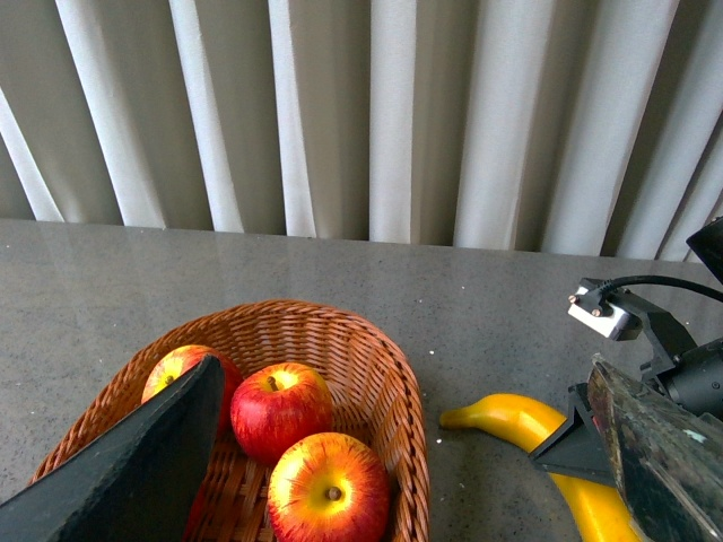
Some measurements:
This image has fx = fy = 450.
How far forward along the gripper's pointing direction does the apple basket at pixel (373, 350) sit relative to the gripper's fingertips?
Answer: 22.3 cm
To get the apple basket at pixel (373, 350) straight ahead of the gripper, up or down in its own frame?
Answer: down
